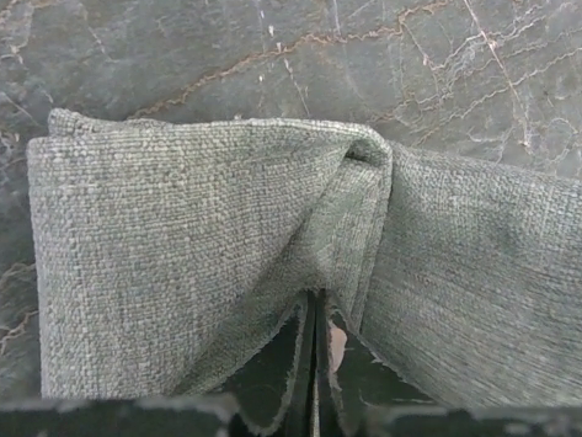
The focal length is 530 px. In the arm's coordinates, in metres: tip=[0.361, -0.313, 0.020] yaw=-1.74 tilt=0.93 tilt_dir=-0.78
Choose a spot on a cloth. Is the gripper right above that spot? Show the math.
Cloth: pixel (500, 271)
Spot straight below the gripper: (295, 295)
Error right in the picture ≈ 0.021 m
Error up in the picture ≈ 0.015 m
Picture right, in the arm's axes = (cos(yaw), sin(yaw)) = (cos(-1.74), sin(-1.74)) = (-0.168, -0.986)
Picture up, in the arm's axes = (-sin(yaw), cos(yaw)) = (0.986, -0.168)
Move = error right · picture right + error up · picture up = 0.021 · (-0.168, -0.986) + 0.015 · (0.986, -0.168) = (0.011, -0.023) m
Target = tip + move = (0.361, -0.313) + (0.011, -0.023) = (0.372, -0.336) m
Length of the move = √(0.011² + (-0.023)²) = 0.025 m
Lined up (within 0.02 m)? 0.025 ≥ 0.02, so no
